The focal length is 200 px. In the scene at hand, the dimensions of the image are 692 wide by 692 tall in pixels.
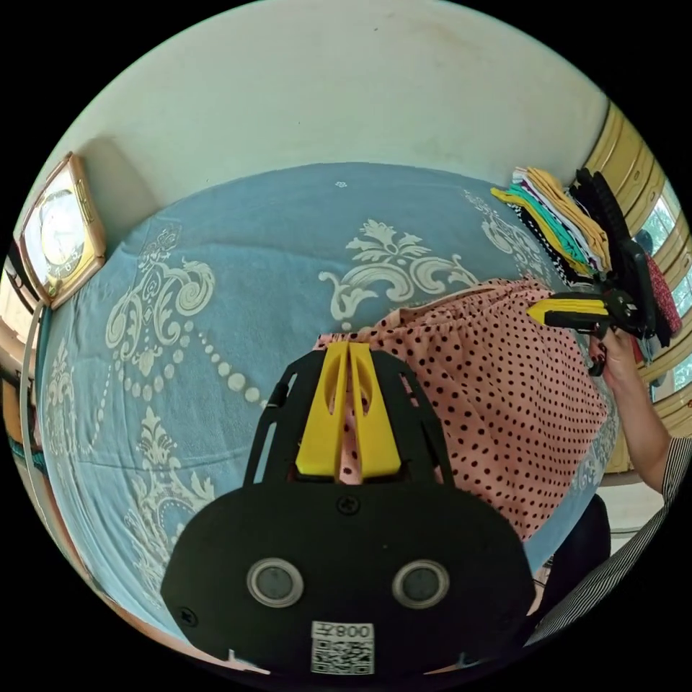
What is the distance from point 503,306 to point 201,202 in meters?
0.81

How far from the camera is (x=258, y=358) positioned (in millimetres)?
273

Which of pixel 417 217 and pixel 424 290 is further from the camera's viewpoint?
pixel 417 217

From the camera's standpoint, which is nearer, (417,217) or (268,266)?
(268,266)

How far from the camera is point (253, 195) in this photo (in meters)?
0.40

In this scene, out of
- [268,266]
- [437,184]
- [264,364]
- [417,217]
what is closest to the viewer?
[264,364]

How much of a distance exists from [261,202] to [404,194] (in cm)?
38.2

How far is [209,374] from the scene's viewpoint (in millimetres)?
258

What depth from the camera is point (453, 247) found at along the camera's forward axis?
39.6 cm

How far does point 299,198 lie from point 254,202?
0.11m

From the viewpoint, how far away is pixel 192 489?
0.20 meters

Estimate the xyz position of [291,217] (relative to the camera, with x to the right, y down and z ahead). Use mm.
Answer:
(-123, -294, 372)

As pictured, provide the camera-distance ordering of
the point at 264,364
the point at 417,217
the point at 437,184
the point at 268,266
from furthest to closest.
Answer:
the point at 437,184 > the point at 417,217 > the point at 268,266 > the point at 264,364

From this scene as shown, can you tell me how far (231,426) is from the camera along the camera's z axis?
0.24m

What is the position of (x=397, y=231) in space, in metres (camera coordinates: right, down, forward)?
(0.107, -0.262, 0.387)

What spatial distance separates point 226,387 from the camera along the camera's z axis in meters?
0.26

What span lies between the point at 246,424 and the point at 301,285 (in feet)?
0.75

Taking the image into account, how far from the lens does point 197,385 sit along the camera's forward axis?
25.0 cm

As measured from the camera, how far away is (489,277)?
15.07 inches

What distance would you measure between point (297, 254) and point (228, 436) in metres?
0.32

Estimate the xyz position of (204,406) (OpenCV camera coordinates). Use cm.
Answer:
(-20.8, 7.7, 24.2)

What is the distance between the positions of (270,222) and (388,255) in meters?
0.26

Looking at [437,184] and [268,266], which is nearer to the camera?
[268,266]
